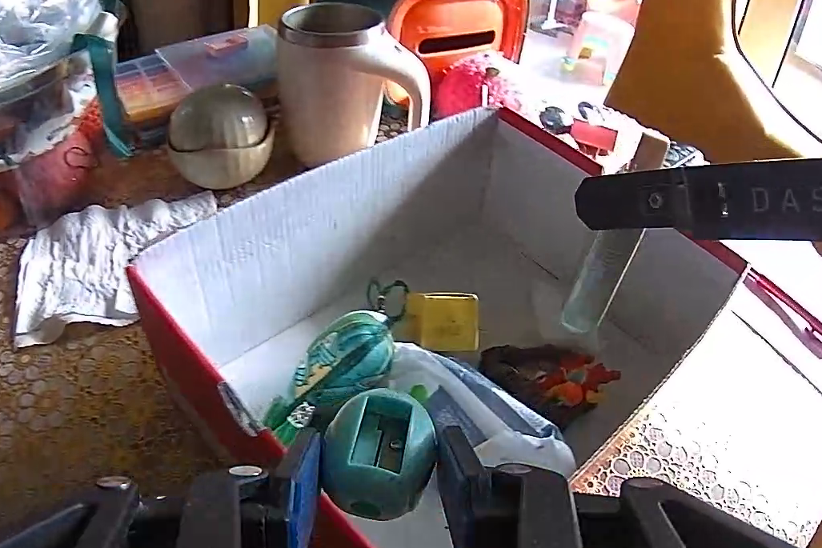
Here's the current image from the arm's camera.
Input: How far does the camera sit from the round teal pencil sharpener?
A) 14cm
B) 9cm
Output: A
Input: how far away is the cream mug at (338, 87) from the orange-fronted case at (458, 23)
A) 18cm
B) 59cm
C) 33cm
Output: A
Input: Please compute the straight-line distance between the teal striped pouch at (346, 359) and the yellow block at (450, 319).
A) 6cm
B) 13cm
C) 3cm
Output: A
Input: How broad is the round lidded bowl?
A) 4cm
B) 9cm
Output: B
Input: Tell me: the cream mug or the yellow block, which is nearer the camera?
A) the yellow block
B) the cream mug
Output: A
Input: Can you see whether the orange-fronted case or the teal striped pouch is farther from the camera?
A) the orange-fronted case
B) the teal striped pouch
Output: A
